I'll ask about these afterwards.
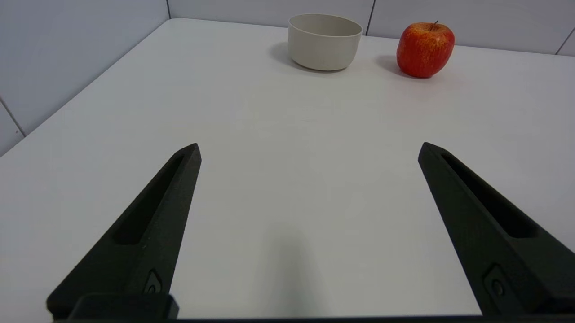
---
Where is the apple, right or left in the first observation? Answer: right
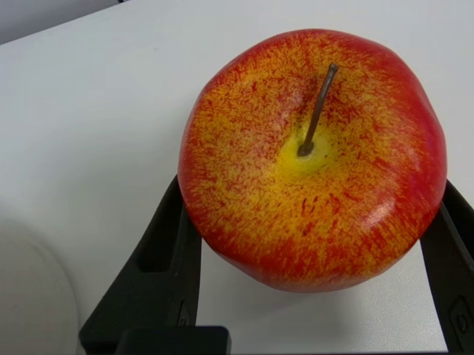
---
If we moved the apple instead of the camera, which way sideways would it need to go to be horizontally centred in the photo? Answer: left
